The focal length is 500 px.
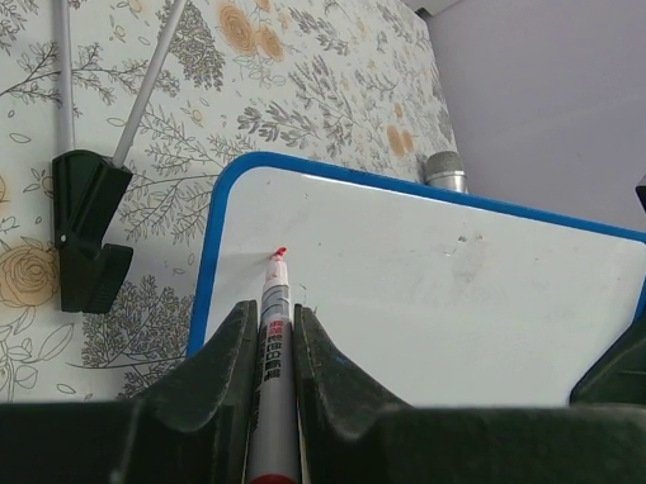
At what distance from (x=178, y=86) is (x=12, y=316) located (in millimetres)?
172

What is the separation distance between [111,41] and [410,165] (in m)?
0.40

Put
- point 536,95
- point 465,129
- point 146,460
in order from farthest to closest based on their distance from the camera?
point 465,129, point 536,95, point 146,460

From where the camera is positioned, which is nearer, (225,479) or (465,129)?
(225,479)

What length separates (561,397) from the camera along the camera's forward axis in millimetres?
317

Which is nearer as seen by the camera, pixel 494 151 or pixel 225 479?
pixel 225 479

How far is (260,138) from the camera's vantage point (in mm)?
360

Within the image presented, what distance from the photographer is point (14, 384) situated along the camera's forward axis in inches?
7.21

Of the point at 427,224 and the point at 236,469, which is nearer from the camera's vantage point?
the point at 236,469

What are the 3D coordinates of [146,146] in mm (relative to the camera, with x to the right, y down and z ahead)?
(-97, -53, 268)

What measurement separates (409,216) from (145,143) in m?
0.15

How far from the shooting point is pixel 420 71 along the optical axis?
0.73 m

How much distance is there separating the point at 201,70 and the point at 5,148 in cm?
15.1

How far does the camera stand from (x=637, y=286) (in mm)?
331

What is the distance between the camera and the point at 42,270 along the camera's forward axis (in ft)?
0.67

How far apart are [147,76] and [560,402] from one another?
0.981 feet

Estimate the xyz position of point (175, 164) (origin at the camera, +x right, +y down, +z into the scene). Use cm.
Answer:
(-8.5, -4.5, 28.4)

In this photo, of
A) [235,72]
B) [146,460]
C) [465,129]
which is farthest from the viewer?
[465,129]

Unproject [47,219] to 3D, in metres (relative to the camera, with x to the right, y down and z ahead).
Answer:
(-0.122, -0.010, 0.210)

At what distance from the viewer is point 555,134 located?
769mm

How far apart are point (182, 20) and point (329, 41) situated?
210 mm

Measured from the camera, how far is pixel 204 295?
19.4 centimetres

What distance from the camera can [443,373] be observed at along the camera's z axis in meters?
0.26
